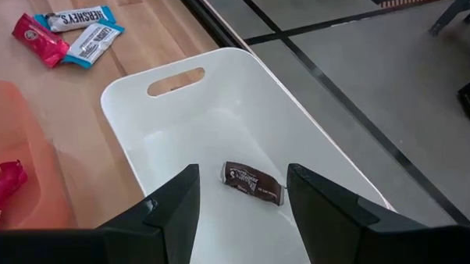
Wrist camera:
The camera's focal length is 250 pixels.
**Which direction, right or left from the camera's perspective, does the dark brown candy at pixel [244, 178] travel if someone pushes it directly away from the red candy at pixel [44, 43]? Return JSON.**
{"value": "right"}

**From the camera's view, to catch the red candy at pixel [44, 43] before it topples sideways into the dark brown candy at pixel [244, 178], put the support on its left or right side? Return JSON.**
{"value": "right"}

